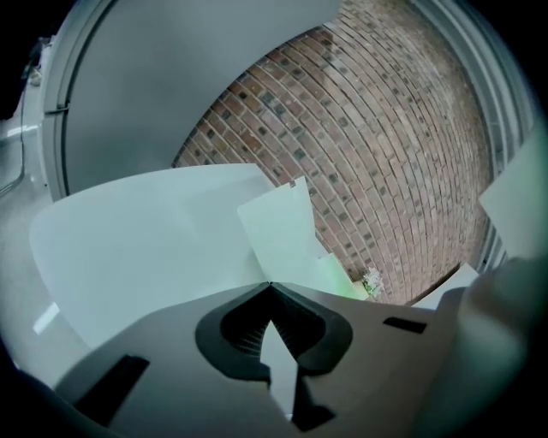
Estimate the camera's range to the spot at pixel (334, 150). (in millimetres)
471 millimetres.
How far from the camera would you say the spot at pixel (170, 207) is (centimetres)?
14.4 centimetres.
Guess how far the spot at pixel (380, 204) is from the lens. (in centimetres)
52.2 centimetres.
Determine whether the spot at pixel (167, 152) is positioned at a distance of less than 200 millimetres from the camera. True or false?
False.
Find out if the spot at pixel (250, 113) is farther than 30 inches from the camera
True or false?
False.
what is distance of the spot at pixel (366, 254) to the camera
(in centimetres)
64.4 centimetres.
